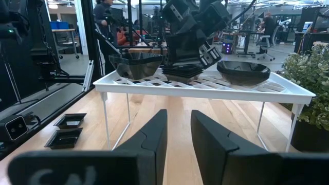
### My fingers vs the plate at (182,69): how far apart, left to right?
Right: 0.023 meters.

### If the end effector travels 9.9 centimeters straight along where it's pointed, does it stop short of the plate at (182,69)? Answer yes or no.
Yes.

